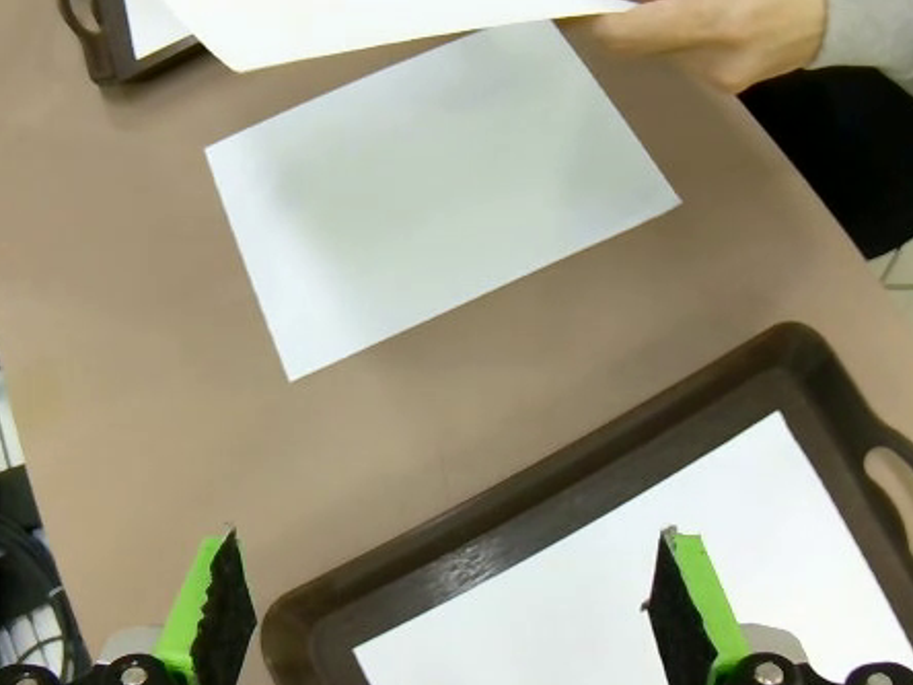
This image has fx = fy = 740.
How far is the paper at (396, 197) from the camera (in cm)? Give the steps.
Actual span ≈ 29.3 cm
Opposite edges: (247, 265), (609, 103)
Span in pixels = √((609 − 247)² + (265 − 103)²) = 397 px
Depth = focal length × actual span / span in pixels = 740 × 29.3 / 397 = 54.6 cm
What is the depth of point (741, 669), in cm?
10.2
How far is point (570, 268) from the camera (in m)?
0.49
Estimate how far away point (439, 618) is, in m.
0.41
